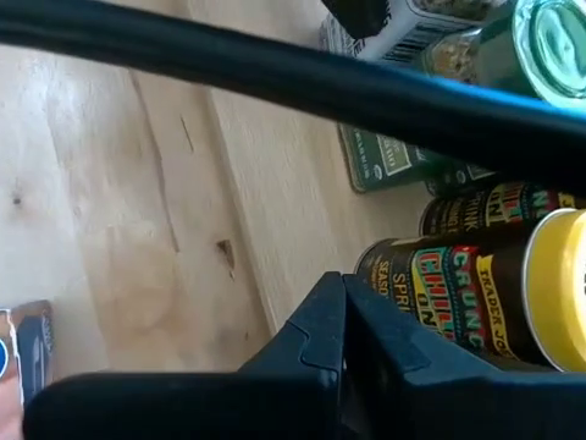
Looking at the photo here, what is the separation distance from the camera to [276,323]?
0.182 metres

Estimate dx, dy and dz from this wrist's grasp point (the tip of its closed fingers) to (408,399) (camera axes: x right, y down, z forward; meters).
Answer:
(0.002, 0.006, -0.054)

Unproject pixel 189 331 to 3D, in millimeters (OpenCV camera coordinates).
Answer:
(-54, 59, 210)

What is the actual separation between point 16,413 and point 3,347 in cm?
2.2

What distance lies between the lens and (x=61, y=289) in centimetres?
19.2

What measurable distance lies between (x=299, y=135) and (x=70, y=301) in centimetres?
13.8

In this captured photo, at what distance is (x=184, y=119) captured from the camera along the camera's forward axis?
0.225 meters

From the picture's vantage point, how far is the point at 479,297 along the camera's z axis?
12.6cm

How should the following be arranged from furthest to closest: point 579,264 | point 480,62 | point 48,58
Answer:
point 48,58
point 480,62
point 579,264

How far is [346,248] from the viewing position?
7.80 inches

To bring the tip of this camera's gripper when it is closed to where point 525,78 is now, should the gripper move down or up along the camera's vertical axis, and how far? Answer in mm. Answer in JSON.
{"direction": "up", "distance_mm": 59}

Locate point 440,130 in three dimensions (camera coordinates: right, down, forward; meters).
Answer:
(0.019, -0.012, 0.050)

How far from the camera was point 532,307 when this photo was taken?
0.344ft

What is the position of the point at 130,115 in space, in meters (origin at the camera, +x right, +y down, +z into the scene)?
(-0.088, -0.056, 0.215)

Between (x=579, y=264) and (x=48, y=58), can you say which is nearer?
(x=579, y=264)

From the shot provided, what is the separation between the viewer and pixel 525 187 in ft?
0.514

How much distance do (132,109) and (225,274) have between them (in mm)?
103

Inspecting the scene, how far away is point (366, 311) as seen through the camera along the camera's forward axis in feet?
0.260

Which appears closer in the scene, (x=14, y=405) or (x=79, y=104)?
(x=14, y=405)

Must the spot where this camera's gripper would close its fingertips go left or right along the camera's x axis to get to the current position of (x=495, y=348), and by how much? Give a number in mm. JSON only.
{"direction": "right", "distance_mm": 50}

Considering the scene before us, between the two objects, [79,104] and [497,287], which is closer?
[497,287]

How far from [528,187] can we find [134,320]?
0.192 m

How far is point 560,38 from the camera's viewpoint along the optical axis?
11.4cm

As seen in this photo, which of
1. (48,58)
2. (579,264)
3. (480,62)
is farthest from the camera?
(48,58)

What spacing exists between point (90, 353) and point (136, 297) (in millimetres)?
33

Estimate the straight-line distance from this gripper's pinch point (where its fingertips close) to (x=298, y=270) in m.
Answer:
0.081

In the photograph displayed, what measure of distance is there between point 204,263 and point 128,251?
0.039 meters
